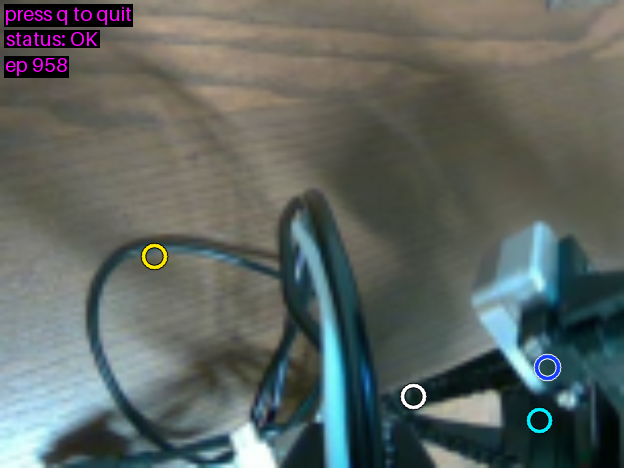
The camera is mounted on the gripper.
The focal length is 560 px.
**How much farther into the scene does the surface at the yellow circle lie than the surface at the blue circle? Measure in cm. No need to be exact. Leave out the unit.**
7

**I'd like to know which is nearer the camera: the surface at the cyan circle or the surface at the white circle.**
surface at the cyan circle

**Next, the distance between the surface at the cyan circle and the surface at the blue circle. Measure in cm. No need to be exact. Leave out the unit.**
3

